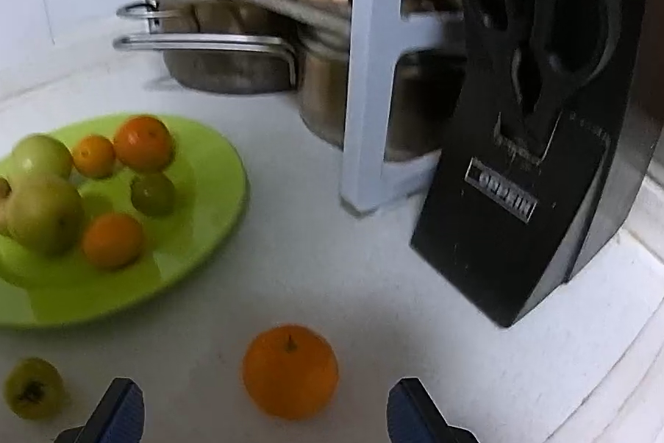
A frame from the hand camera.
1. To grasp the round orange @ x=290, y=371, what opening width is needed, in centimetres?
About 4.0 cm.
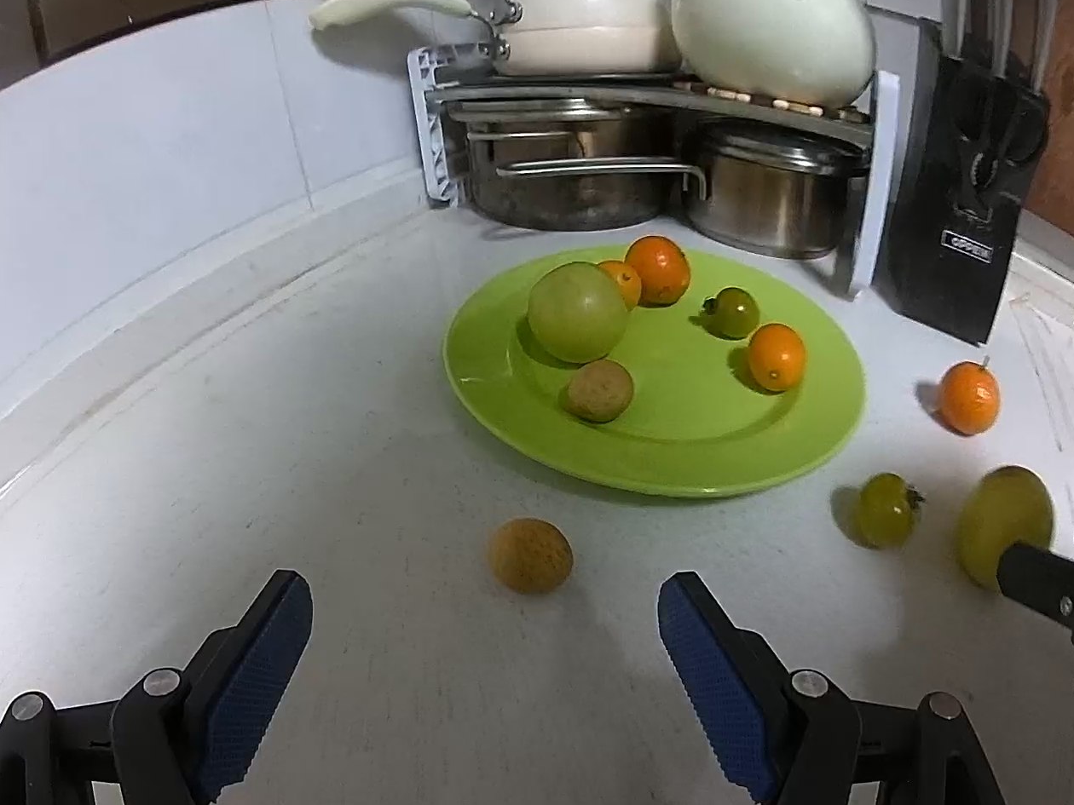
2. To grasp the small brown fruit @ x=529, y=554, what opening width is needed, in centimetres?
About 2.9 cm.
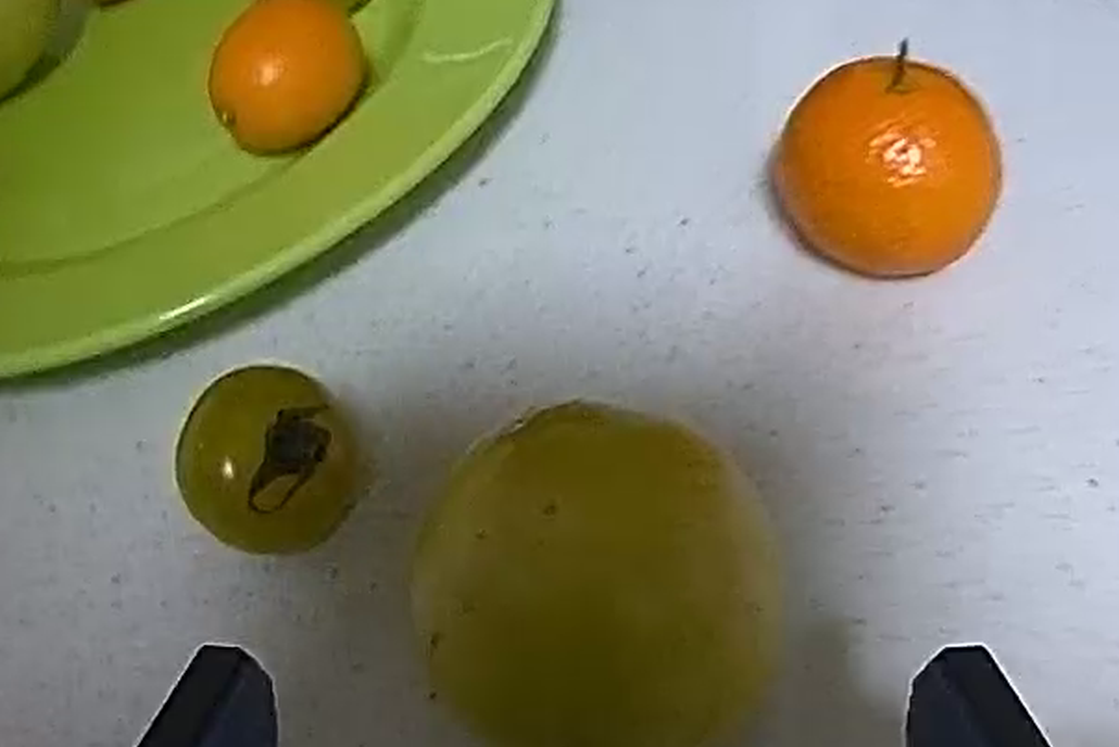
3. To grasp the orange @ x=884, y=164, what opening width is needed, in centimetres?
About 4.1 cm.
